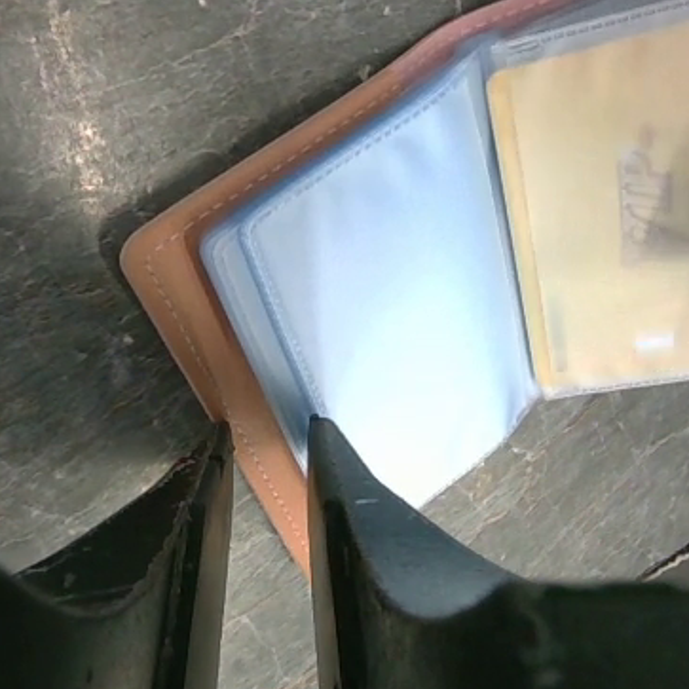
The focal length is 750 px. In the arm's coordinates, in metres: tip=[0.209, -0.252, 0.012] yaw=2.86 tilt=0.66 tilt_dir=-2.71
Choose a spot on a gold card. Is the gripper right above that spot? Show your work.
Gold card: pixel (650, 147)
Where the gripper would land: (256, 433)
Offset right in the picture ~ 0.077 m
Offset up in the picture ~ 0.054 m
Picture right, in the arm's axes = (cos(yaw), sin(yaw)) = (cos(2.86), sin(2.86)) = (-0.961, 0.278)
Picture up, in the arm's axes = (-sin(yaw), cos(yaw)) = (-0.278, -0.961)
Move = offset right * picture right + offset up * picture up = 0.077 * (-0.961, 0.278) + 0.054 * (-0.278, -0.961) = (-0.089, -0.030) m
New position = tip + move = (0.209, -0.252) + (-0.089, -0.030) = (0.120, -0.282) m
Length of the move = sqrt((-0.089)**2 + (-0.030)**2) = 0.094 m
Lined up (within 0.02 m)? 0.094 >= 0.02, so no
